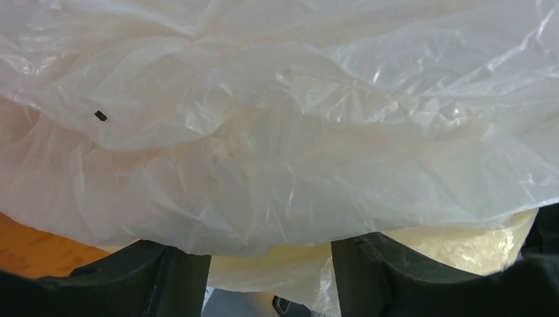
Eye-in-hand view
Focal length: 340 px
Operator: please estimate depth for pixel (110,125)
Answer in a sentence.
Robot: I'd say 11.1 cm.
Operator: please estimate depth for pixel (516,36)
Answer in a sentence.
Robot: I'd say 10.8 cm.
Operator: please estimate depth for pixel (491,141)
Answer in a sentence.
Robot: I'd say 11.4 cm.
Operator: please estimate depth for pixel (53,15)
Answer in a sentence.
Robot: I'd say 11.0 cm.
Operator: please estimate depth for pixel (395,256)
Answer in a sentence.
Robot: I'd say 8.1 cm.
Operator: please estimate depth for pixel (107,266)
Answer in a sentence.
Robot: I'd say 7.3 cm.
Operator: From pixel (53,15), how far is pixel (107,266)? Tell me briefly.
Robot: Around 8.8 cm, point to point.
